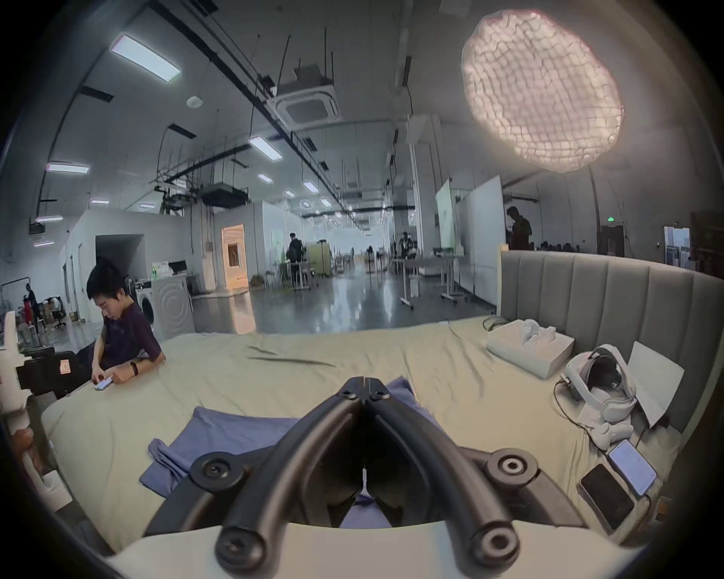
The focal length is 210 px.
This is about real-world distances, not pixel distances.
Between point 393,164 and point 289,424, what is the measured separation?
7.608 m

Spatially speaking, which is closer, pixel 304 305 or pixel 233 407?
pixel 233 407

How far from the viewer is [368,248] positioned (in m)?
6.839

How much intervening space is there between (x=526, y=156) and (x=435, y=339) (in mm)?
1107

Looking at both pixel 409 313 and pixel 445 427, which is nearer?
pixel 445 427

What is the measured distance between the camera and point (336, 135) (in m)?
5.591

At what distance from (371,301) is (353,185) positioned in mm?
5304

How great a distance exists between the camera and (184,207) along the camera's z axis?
18.314 ft

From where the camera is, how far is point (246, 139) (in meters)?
3.837

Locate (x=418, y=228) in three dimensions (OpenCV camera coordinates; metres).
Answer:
(1.633, -1.742, 5.861)

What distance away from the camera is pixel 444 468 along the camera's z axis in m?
0.044

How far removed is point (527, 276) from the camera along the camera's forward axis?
769 millimetres

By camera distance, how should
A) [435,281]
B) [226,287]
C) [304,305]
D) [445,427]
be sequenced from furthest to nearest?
[226,287]
[435,281]
[304,305]
[445,427]

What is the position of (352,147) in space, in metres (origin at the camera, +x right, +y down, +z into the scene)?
(-0.313, -4.759, 6.201)

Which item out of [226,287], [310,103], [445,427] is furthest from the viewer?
[226,287]

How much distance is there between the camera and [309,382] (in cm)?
62.1

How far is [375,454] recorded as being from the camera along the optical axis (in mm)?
76

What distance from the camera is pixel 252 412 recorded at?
0.461 m

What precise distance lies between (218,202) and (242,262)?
2.344 m

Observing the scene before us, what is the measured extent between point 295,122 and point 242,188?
4.572 metres

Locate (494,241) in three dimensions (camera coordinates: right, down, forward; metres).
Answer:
(1.814, -0.666, 2.530)

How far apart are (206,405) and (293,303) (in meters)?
3.819

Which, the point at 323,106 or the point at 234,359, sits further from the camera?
the point at 323,106
